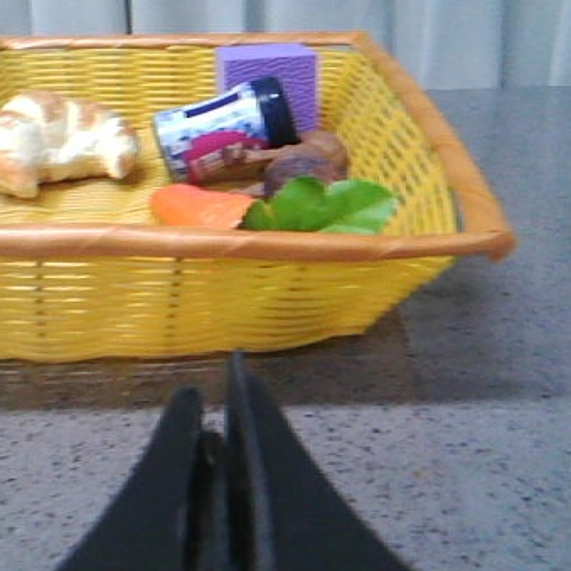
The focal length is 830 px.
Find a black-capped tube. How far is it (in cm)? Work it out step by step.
Pixel: (223, 127)
Endpoints: (162, 151), (289, 105)
Size in pixels = sqrt((289 - 162)**2 + (151 - 105)**2) = 135 px
Physical size ~ 7.7 cm
Depth = focal length * physical size / size in pixels = 830 * 7.7 / 135 = 47.3 cm
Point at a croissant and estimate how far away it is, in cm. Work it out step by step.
Pixel: (54, 142)
Endpoints: (43, 94), (61, 181)
Size in pixels = sqrt((61 - 43)**2 + (181 - 94)**2) = 89 px
Physical size ~ 5.4 cm
Depth = focal length * physical size / size in pixels = 830 * 5.4 / 89 = 50.4 cm
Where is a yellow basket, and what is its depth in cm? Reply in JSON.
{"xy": [95, 280], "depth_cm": 27.2}
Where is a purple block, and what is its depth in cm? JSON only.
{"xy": [300, 74], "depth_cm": 51.7}
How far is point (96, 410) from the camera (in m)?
0.299
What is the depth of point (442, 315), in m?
0.355
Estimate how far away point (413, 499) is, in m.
0.250
